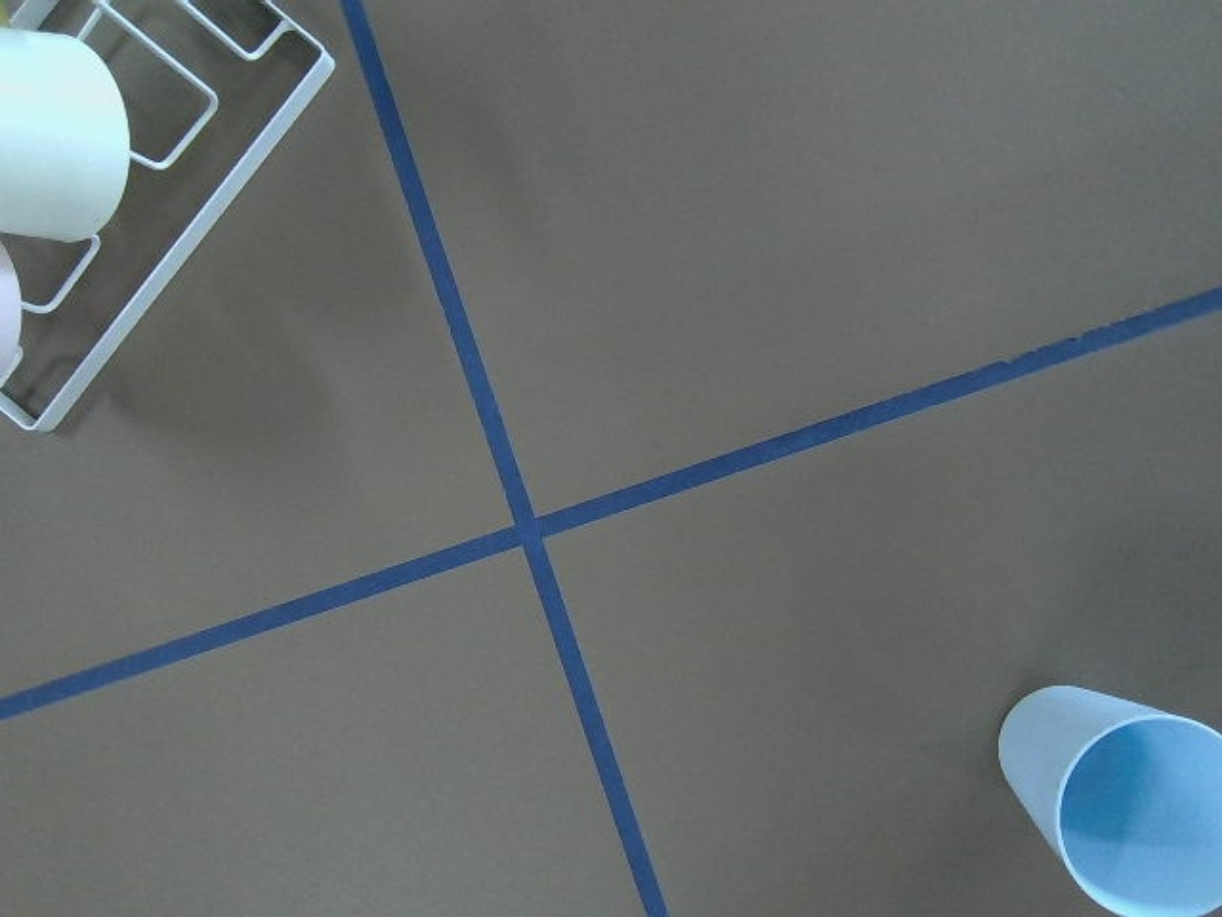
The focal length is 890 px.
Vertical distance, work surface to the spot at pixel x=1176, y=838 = 47 mm
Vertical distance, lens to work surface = 414 mm
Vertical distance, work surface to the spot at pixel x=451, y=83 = 0 mm
